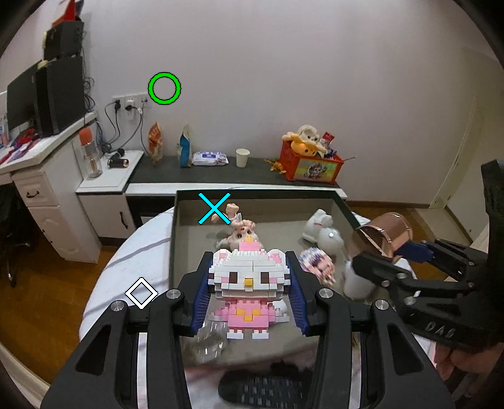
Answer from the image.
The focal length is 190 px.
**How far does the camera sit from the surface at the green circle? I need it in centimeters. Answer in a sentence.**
The surface at the green circle has a depth from the camera of 82.1 cm.

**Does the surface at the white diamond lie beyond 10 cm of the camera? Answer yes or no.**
yes

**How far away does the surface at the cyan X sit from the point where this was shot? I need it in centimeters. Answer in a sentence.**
The depth of the surface at the cyan X is 30.5 cm.

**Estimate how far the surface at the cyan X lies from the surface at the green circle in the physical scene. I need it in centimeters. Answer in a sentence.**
The actual distance between the surface at the green circle and the surface at the cyan X is close to 89.8 cm.

